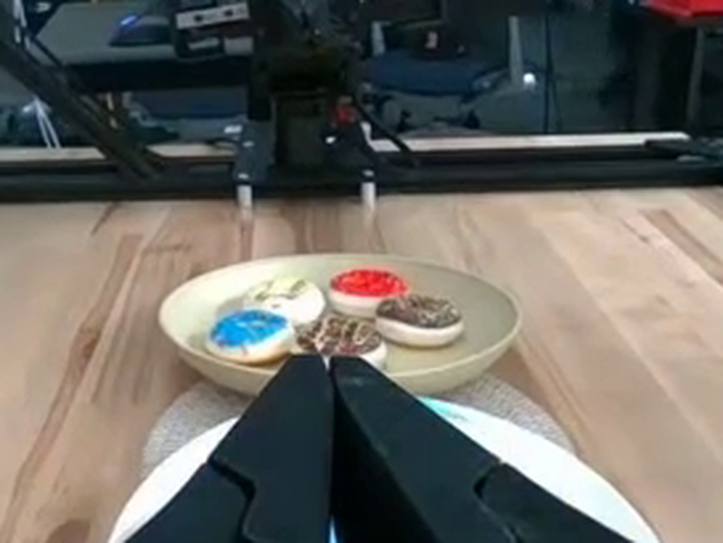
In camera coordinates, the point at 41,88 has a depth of 74 cm.
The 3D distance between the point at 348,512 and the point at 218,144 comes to 78 cm.
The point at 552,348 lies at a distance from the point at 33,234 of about 41 cm.
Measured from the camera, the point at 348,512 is 9 cm away.
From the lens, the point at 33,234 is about 67 cm away.
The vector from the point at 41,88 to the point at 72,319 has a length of 30 cm.
